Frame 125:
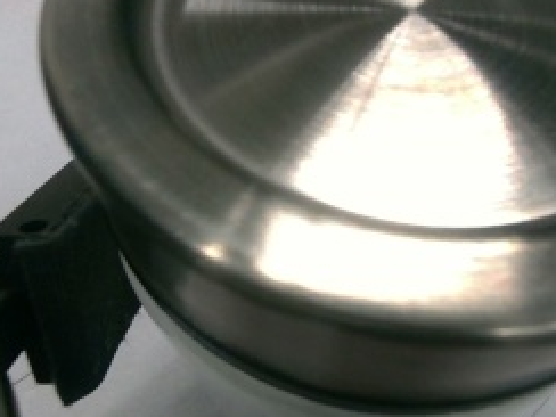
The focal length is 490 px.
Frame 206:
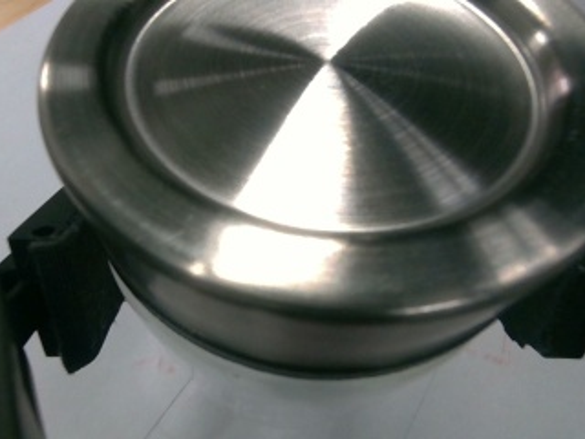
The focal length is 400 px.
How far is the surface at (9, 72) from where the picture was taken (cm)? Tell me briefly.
Maybe 28.0 centimetres.

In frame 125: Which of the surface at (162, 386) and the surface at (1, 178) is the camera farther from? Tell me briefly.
Farther: the surface at (1, 178)

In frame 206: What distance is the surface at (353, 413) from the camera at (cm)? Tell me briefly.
Approximately 17.7 centimetres.

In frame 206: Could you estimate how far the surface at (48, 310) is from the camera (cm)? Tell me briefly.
Depth: 7.1 centimetres.

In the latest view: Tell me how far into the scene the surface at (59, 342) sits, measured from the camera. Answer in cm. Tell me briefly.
About 7.4 centimetres from the camera.

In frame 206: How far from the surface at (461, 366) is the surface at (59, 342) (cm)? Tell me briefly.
Roughly 17.6 centimetres in a straight line.

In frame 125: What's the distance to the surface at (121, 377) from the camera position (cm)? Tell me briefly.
13.4 centimetres, roughly.

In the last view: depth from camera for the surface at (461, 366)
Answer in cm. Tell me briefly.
Its depth is about 19.0 centimetres.

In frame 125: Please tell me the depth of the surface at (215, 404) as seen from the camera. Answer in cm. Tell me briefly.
12.7 centimetres.

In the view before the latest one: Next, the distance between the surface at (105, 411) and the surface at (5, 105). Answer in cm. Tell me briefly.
Roughly 11.5 centimetres in a straight line.

